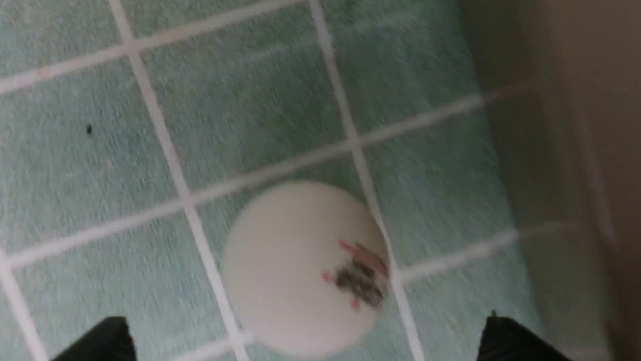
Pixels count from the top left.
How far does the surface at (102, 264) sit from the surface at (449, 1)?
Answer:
About 0.116 meters
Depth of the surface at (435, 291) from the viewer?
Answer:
About 0.175 meters
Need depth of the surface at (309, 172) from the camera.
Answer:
About 0.165 meters
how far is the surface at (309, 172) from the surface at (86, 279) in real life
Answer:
About 0.064 meters
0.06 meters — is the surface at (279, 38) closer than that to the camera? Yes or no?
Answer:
No
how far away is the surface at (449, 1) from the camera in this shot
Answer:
About 0.170 meters
